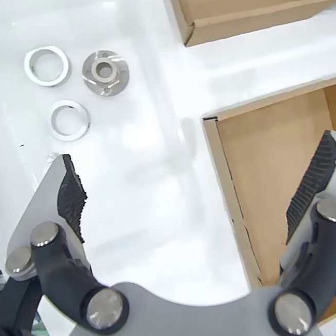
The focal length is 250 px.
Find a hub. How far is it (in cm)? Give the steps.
Pixel: (106, 72)
Opposite edges: (87, 57), (123, 89)
Size in the image = √((123 − 87)² + (89 − 57)²) = 48 px
True size ≈ 5.8 cm
Depth = focal length × true size ÷ size in the image = 250 × 5.8 ÷ 48 = 30.2 cm
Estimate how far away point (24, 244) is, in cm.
7.9
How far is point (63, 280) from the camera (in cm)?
6.6
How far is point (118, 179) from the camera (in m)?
0.33
